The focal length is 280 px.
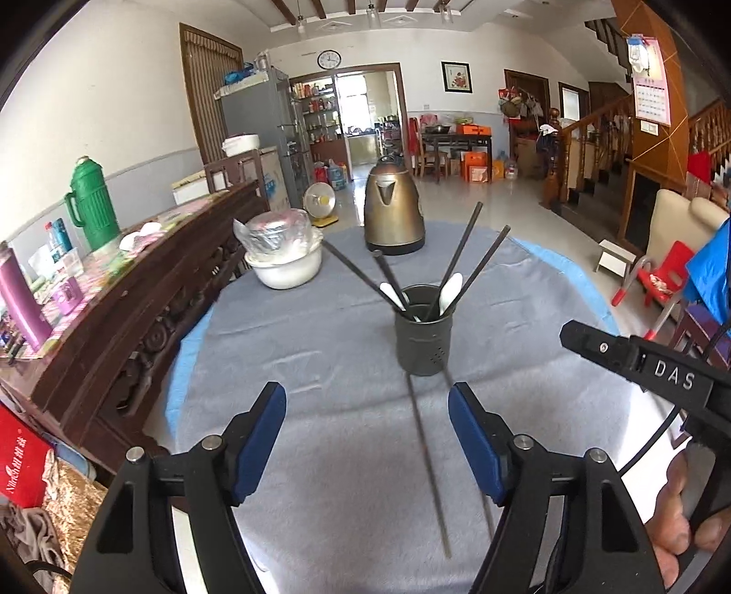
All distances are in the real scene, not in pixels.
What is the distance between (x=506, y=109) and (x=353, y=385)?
5.196m

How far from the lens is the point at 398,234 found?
0.637 metres

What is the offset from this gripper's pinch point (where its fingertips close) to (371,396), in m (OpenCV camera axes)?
(0.009, 0.075, 0.232)

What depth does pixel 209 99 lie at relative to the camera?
1.894 meters

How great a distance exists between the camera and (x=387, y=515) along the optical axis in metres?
0.235

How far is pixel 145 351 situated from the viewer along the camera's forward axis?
406mm

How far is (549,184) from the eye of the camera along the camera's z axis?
245.0 cm

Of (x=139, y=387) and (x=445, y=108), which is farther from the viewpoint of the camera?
(x=445, y=108)

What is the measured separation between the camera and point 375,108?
3.864 metres

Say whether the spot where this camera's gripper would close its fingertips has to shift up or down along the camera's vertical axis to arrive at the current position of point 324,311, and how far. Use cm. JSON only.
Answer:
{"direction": "up", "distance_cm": 3.8}

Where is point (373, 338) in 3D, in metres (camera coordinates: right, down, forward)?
(0.015, 0.040, 0.452)

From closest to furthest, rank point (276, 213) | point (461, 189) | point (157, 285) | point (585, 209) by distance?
point (157, 285), point (276, 213), point (585, 209), point (461, 189)

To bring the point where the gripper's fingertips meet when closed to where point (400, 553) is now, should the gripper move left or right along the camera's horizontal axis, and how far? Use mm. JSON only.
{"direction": "right", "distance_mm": 35}

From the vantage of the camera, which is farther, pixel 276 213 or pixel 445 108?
pixel 445 108

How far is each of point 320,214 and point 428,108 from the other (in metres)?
2.900

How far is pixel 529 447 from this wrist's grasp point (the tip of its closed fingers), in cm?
8.0

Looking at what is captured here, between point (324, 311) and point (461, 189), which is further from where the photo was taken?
point (461, 189)

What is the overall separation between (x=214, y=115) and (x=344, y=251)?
2.707 m

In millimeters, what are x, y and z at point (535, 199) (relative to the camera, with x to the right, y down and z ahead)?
(2162, -1440, 2865)

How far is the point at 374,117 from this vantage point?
13.056 feet

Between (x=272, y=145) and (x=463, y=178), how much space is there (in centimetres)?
288.1

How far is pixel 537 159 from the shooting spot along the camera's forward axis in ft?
11.381

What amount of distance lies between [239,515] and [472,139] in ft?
14.417

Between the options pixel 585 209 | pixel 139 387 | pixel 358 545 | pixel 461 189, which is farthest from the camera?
pixel 461 189

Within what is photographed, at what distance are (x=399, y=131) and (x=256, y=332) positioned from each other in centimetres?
485.0

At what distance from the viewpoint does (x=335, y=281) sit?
2.000 feet

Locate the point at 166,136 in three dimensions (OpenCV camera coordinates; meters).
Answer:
(-1.523, -1.361, 1.429)
